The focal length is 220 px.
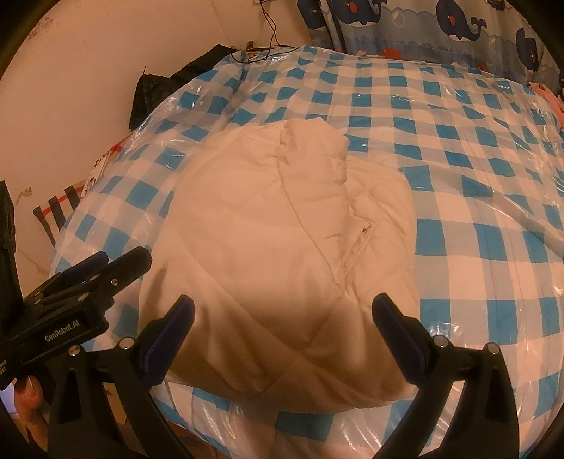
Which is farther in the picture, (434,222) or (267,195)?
(434,222)

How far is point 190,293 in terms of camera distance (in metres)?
0.160

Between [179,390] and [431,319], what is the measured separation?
1.048ft

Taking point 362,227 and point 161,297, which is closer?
point 161,297

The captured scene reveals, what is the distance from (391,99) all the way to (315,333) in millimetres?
588

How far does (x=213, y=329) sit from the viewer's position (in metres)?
0.147

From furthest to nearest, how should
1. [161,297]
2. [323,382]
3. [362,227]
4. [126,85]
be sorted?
[126,85] → [362,227] → [161,297] → [323,382]

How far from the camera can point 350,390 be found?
12.5cm

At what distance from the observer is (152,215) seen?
366 mm

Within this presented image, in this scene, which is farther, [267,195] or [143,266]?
[267,195]

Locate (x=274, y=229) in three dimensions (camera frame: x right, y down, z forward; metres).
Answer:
(-0.008, -0.008, 0.171)

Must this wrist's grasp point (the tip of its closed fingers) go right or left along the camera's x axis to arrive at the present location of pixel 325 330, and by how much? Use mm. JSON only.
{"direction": "right", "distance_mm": 27}

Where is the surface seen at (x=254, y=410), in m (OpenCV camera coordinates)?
(-0.033, 0.189, 0.188)

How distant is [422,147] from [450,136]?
105mm

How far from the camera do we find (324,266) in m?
0.158

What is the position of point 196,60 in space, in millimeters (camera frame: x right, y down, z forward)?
(-316, -643, 544)

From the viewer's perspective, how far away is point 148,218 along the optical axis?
36.2cm

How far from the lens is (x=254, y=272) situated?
159 mm

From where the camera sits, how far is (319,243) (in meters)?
0.168

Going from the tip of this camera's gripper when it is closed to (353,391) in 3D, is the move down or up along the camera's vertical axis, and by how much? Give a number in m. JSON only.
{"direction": "down", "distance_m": 0.072}

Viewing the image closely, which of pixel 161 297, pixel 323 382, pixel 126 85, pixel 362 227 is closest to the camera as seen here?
pixel 323 382

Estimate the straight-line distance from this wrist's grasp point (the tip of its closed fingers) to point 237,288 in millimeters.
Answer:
44

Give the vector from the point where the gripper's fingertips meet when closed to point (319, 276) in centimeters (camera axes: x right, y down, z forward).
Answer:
(2.4, -1.1, 2.4)

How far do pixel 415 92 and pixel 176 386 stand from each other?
2.612 feet

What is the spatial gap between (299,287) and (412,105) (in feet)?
1.843

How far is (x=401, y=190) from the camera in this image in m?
0.238

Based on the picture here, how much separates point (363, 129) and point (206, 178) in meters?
0.384
